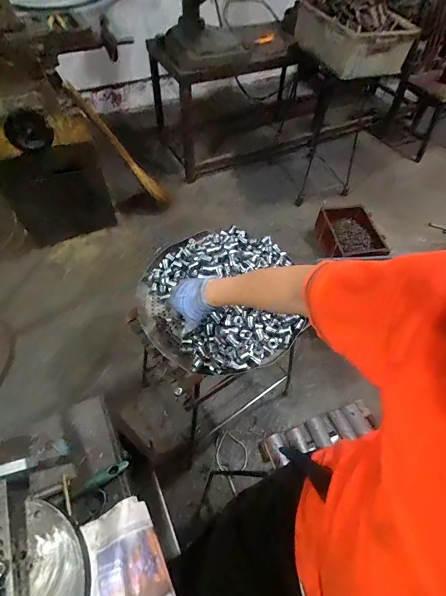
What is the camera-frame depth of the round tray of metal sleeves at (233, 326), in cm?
73.3
